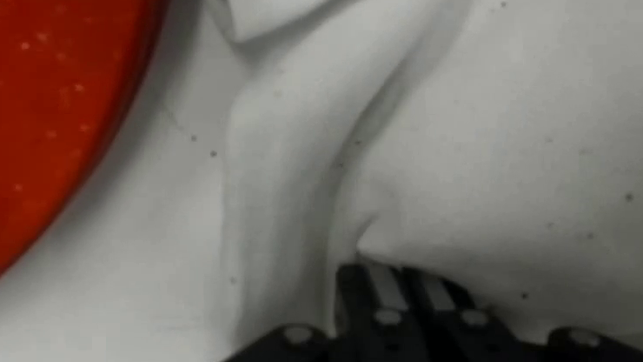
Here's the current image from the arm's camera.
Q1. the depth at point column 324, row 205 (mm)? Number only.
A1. 158

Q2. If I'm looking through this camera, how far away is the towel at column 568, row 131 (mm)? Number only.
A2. 143

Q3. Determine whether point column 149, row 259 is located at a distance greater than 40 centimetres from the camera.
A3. No.

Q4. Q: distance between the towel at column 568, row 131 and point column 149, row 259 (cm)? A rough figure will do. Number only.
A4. 12

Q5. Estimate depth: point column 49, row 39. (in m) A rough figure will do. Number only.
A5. 0.13

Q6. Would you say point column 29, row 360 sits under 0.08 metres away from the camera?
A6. No.

